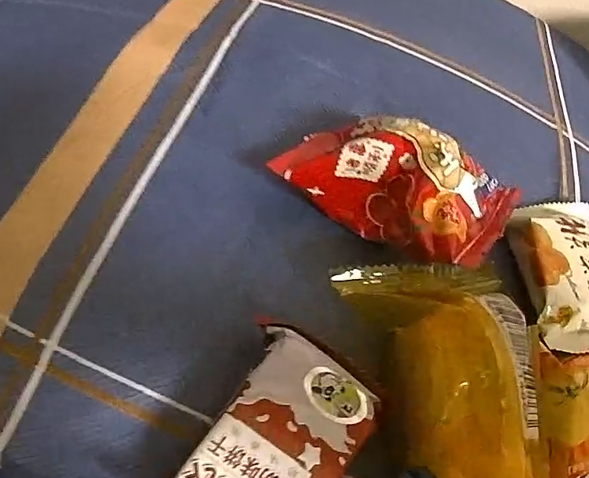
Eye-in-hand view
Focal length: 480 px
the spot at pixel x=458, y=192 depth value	16.9 centimetres
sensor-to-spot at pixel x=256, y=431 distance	12.6 centimetres
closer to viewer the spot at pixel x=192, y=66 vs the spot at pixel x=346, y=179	the spot at pixel x=346, y=179
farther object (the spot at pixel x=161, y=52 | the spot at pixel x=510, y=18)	the spot at pixel x=510, y=18
